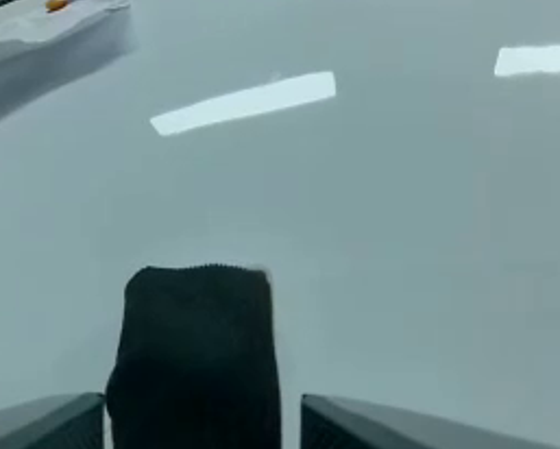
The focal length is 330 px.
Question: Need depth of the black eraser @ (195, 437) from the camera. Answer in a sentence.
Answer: The camera is 9.2 cm from the black eraser @ (195, 437).

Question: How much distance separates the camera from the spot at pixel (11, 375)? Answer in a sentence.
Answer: The spot at pixel (11, 375) sits about 11.0 cm away.

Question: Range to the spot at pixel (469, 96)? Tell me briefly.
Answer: Approximately 20.3 cm.

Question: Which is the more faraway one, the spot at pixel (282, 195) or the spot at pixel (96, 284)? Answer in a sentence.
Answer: That's the spot at pixel (282, 195).

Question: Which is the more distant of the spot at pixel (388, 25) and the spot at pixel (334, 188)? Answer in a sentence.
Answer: It would be the spot at pixel (388, 25).

